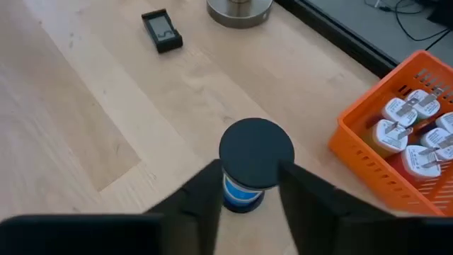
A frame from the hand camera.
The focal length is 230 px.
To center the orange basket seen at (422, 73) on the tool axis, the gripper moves 20.9 cm right and 2.4 cm up.
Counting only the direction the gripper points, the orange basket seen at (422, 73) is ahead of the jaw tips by 16.7 cm.
